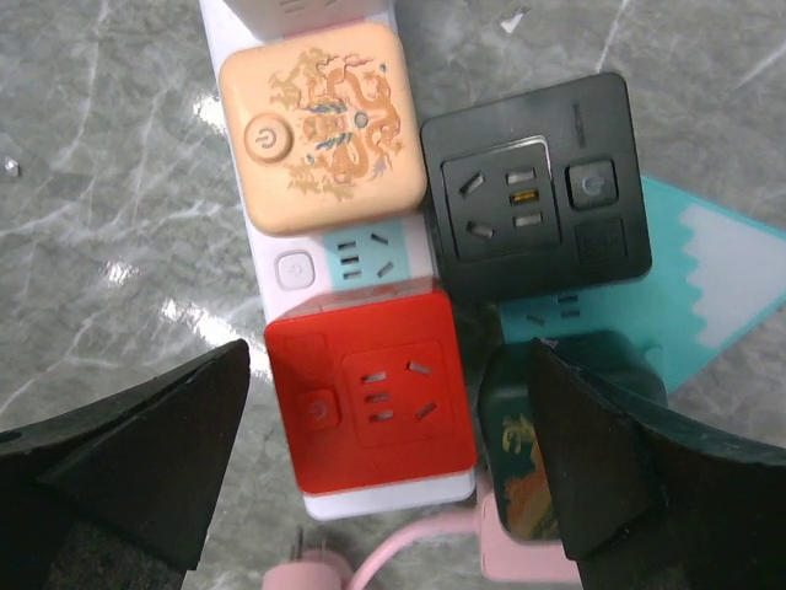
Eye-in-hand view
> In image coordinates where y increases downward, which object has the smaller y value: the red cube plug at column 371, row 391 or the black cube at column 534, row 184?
The black cube
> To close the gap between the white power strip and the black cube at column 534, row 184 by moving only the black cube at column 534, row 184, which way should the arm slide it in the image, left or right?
Left
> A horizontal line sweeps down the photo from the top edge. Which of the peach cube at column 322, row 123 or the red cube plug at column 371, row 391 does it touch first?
The peach cube
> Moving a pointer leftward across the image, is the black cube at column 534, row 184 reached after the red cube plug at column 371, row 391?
No
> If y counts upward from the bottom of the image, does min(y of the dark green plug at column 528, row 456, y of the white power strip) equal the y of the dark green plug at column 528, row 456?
Yes
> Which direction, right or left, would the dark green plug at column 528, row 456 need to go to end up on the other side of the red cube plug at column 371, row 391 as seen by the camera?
Left
